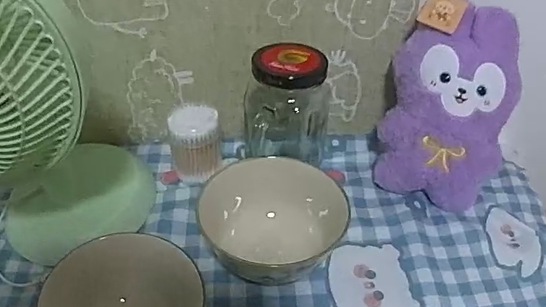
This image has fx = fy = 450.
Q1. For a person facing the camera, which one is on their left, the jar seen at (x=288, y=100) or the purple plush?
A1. the purple plush

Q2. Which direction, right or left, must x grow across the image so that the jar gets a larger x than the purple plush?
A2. left

